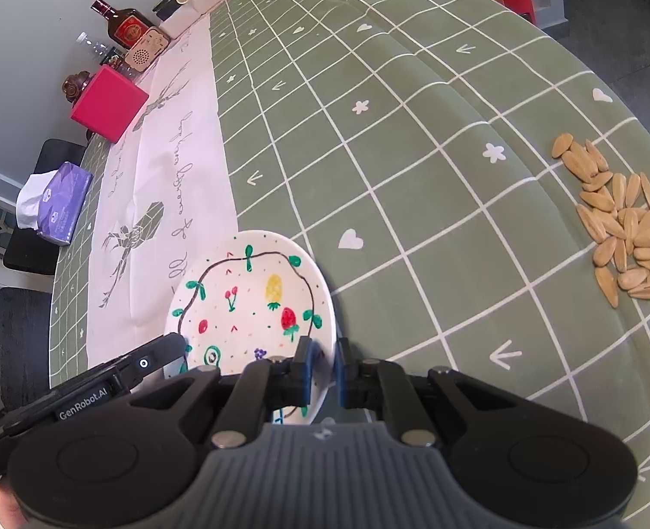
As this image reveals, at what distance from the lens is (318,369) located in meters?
0.159

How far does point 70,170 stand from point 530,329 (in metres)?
0.736

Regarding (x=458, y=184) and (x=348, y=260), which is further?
(x=348, y=260)

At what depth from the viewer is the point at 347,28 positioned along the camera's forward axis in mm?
261

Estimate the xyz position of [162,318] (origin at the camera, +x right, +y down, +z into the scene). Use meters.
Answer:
(-0.144, 0.047, 0.259)

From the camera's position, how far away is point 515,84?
16.4 cm

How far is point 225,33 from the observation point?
1.389 feet

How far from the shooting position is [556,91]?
0.148 m

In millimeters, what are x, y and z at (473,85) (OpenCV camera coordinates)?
(101, -122, 179)

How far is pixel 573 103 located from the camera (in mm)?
140

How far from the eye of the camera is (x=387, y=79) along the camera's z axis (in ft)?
0.705

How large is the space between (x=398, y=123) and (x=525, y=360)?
0.163 meters

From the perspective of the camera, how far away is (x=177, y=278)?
10.34 inches

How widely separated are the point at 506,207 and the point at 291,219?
137 millimetres

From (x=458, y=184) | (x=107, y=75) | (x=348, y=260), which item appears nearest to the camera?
(x=458, y=184)

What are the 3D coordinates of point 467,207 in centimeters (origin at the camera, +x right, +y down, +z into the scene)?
(7.7, -3.1, 16.1)

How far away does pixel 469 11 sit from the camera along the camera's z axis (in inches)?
7.81

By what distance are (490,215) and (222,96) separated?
32.3 centimetres

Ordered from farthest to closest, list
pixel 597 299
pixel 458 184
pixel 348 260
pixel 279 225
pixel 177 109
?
pixel 177 109 → pixel 279 225 → pixel 348 260 → pixel 458 184 → pixel 597 299

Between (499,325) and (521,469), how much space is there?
4.21 inches

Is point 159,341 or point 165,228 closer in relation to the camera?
point 159,341

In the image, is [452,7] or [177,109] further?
[177,109]

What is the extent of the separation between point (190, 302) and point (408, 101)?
21.7cm
